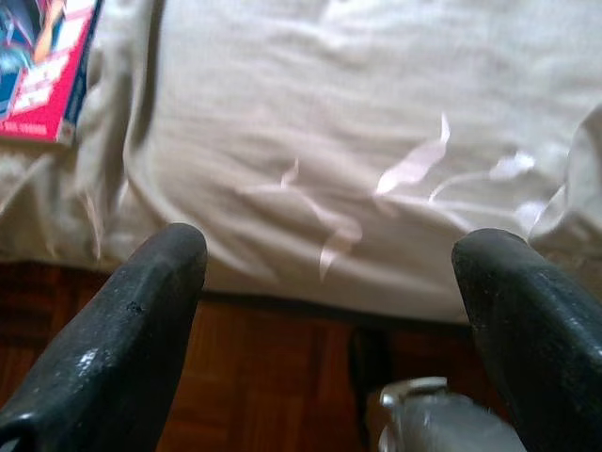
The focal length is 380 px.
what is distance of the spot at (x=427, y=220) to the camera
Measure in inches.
8.9 inches.

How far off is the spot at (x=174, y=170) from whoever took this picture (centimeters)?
24.6 centimeters.

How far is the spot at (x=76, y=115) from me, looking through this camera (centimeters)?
24.9 centimeters.

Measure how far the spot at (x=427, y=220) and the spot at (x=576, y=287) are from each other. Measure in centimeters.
16.3 centimeters.

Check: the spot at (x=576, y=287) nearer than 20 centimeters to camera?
Yep.

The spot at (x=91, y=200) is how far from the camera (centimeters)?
25.4 centimeters.

